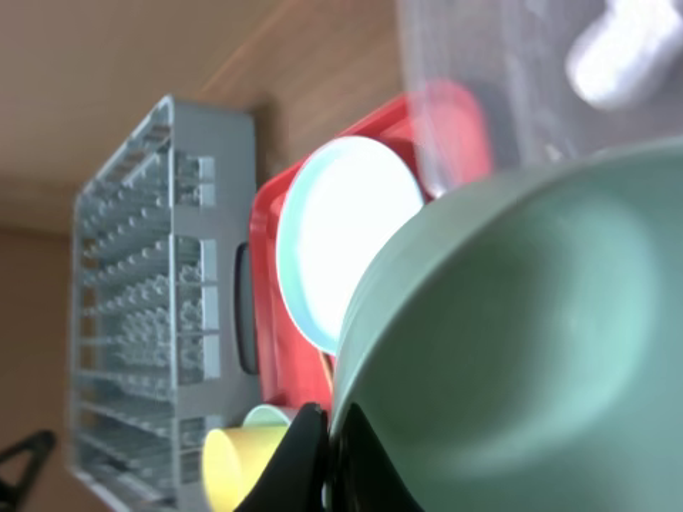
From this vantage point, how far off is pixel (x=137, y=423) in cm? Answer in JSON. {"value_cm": 64.3}
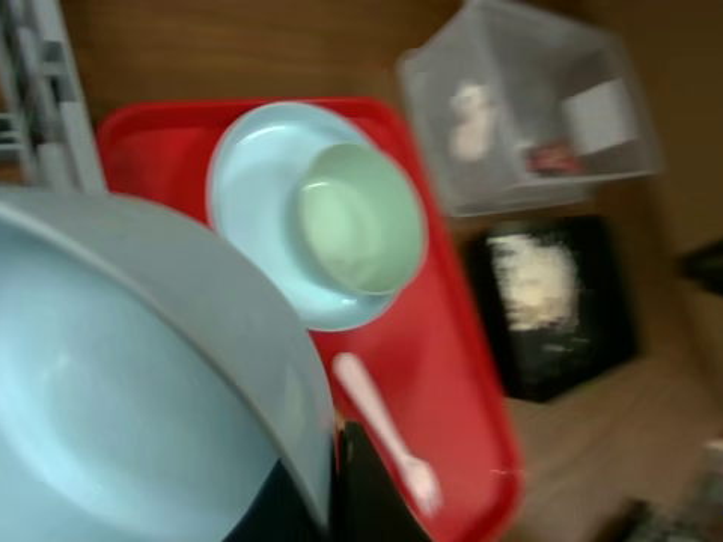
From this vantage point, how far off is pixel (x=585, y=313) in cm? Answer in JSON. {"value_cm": 63.3}
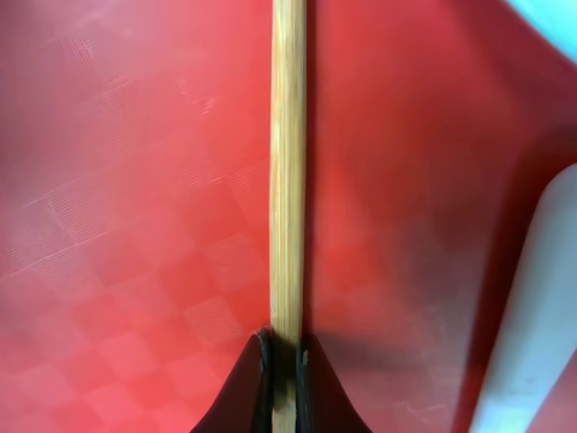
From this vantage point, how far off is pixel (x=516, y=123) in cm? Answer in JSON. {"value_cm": 7.7}
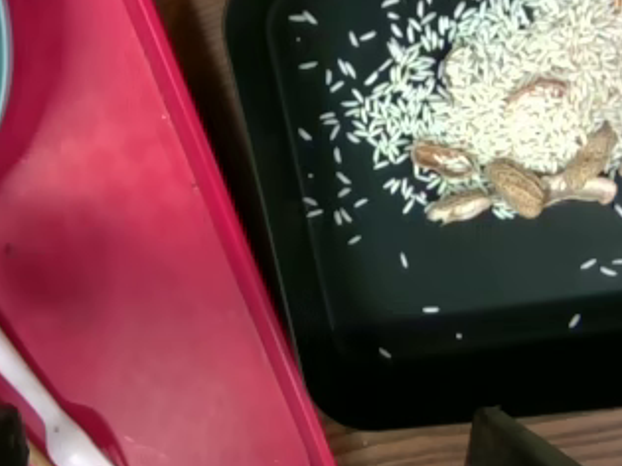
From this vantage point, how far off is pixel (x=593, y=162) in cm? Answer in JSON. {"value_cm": 25.3}
